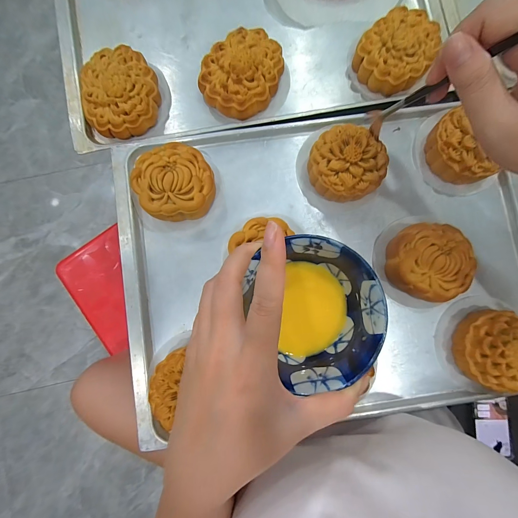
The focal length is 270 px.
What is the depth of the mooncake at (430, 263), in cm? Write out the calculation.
Endpoints: (384, 262), (477, 263)
Real span ≈ 9.3 cm
Apparent span = sqrt((477 - 384)^2 + (263 - 262)^2) = 93 px
Distance from the camera = focal length * real span / apparent span = 270 * 9.3 / 93 = 27.0 cm
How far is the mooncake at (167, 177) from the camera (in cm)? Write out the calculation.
Endpoints: (129, 182), (215, 182)
Real span ≈ 8.7 cm
Apparent span = 215 - 129 = 86 px
Distance from the camera = focal length * real span / apparent span = 270 * 8.7 / 86 = 27.3 cm
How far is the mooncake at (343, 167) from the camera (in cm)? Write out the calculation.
Endpoints: (307, 163), (389, 163)
Real span ≈ 8.5 cm
Apparent span = 389 - 307 = 82 px
Distance from the camera = focal length * real span / apparent span = 270 * 8.5 / 82 = 28.0 cm
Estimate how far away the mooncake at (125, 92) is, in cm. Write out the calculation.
Endpoints: (120, 44), (120, 140)
Real span ≈ 10.1 cm
Apparent span = 140 - 44 = 96 px
Distance from the camera = focal length * real span / apparent span = 270 * 10.1 / 96 = 28.4 cm
